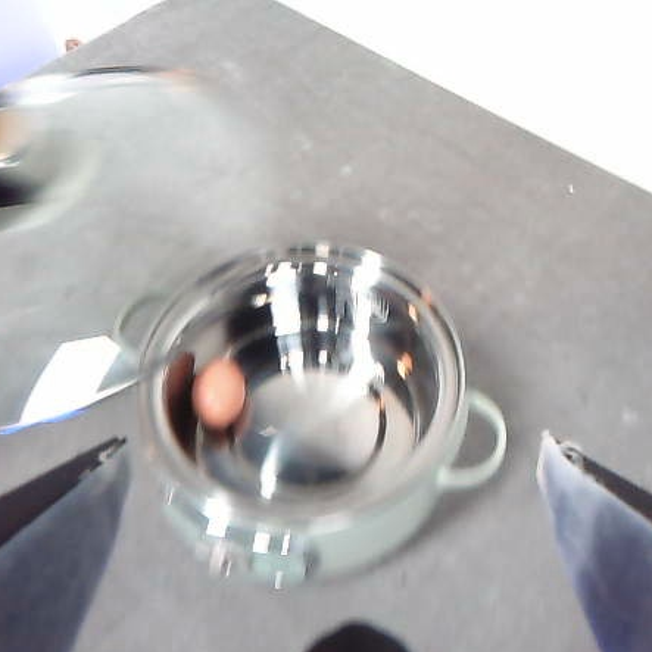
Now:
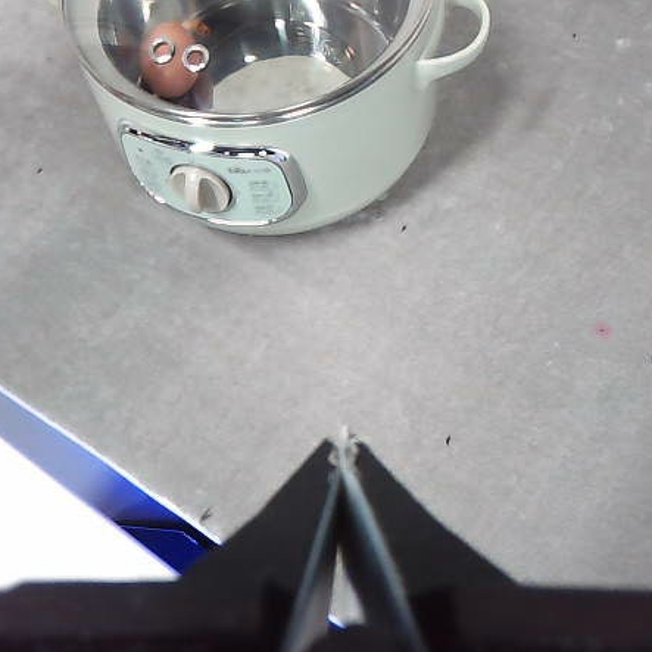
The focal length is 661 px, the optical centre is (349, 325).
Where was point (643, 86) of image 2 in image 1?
[644, 467]
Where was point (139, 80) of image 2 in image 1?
[186, 416]
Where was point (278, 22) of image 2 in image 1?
[322, 353]
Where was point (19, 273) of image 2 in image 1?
hidden
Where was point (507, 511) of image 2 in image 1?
out of view
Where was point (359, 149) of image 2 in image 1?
[372, 535]
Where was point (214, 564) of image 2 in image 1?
on the gripper
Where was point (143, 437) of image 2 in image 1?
out of view
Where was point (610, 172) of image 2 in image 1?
hidden
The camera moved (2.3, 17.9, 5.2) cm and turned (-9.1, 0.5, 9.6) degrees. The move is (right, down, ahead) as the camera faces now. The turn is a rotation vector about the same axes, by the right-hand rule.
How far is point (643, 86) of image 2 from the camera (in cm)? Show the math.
Match in image 1: (644, 467)
Lens distortion: small
With the camera's turn undone = (644, 467) rotated by (9.1, -0.5, -9.6) degrees = (643, 311)
Parallax in y = 311 - 86 = 225 px
Pixels from centre = 311 - 325 = -14 px
Depth = (focal length * move down - pixels from centre * move ahead) / parallax = (661 * 17.9 - (-14) * 5.2) / 225 = (11831.9 - (-72.8)) / 225 = 11904.7 / 225 = 52.9 cm
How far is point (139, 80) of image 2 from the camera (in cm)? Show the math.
Match in image 1: (186, 416)
Lens distortion: small
With the camera's turn undone = (186, 416) rotated by (9.1, -0.5, -9.6) degrees = (190, 337)
Parallax in y = 337 - 80 = 257 px
Pixels from centre = 337 - 325 = 12 px
Depth = (focal length * move down - pixels from centre * move ahead) / parallax = (661 * 17.9 - 12 * 5.2) / 257 = (11831.9 - 62.4) / 257 = 11769.5 / 257 = 45.8 cm
